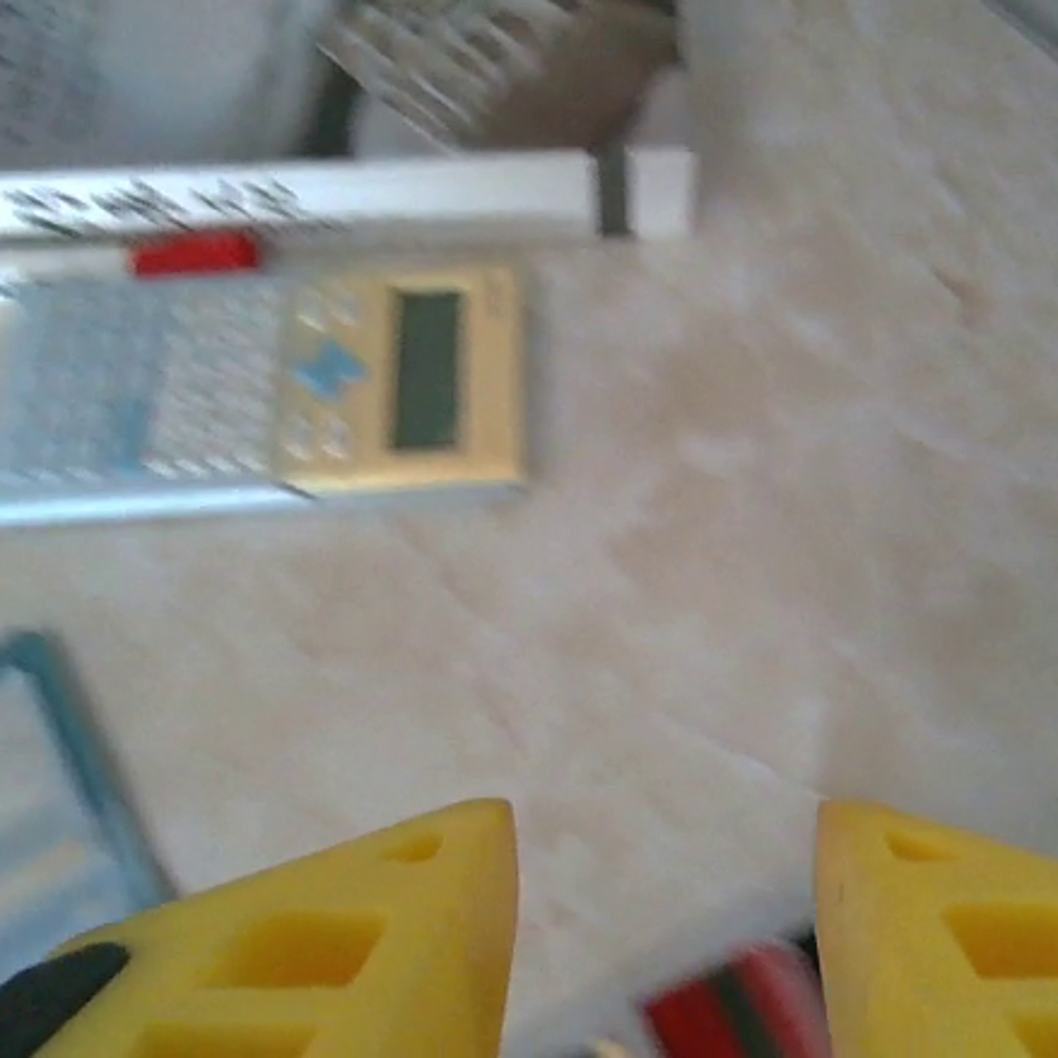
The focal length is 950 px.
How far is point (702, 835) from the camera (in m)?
0.252
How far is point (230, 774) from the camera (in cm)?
25.6
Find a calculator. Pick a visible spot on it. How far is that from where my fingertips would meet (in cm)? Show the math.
Where the fingertips would meet: pixel (669, 848), depth ≈ 9.3 cm
Calculator: pixel (220, 394), depth ≈ 28.5 cm
Forward = object depth - fingertip depth = 28.5 - 9.3 = 19.2 cm
Right of the fingertips ≈ -13.5 cm
Down from the fingertips ≈ -6.4 cm
Distance = √(forward² + right² + down²) = √(19.2² + (-13.5)² + (-6.4)²) = 24.3 cm
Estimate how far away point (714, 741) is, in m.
0.263
